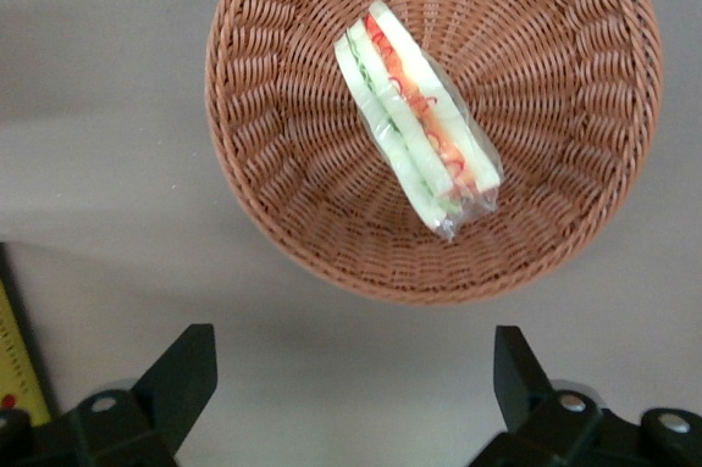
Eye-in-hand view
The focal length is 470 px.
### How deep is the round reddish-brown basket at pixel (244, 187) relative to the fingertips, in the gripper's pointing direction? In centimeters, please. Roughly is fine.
17 centimeters

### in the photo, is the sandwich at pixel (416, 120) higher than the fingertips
yep

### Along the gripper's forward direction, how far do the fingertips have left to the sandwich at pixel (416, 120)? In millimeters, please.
113 millimeters

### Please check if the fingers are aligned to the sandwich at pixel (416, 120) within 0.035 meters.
nope

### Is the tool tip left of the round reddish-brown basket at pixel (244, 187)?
nope

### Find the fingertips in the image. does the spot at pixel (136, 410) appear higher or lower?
lower

